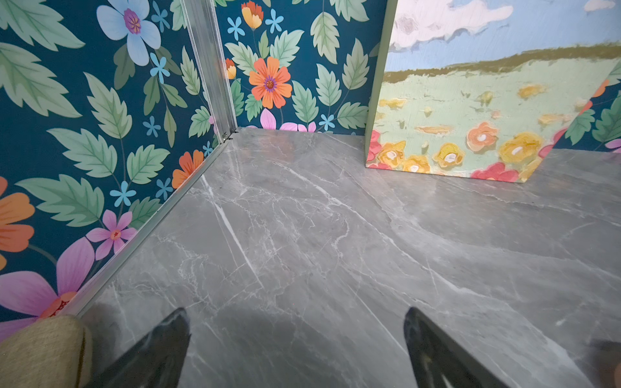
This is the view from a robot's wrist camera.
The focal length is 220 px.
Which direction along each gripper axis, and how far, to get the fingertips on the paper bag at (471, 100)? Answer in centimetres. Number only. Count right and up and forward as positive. 20.5, 6.8, 20.7
